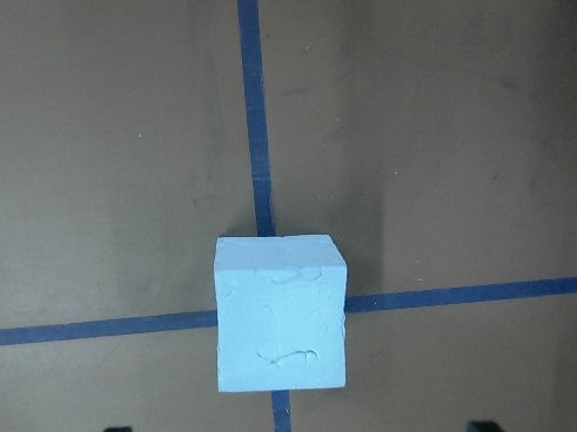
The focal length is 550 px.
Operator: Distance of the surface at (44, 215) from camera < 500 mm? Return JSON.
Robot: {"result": true}
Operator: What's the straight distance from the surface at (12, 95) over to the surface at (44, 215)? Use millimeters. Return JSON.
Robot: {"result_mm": 63}
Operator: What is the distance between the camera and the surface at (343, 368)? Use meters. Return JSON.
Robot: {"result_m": 0.253}
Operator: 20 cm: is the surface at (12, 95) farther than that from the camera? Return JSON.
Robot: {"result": true}
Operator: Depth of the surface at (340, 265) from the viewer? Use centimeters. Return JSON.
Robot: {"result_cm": 24.4}
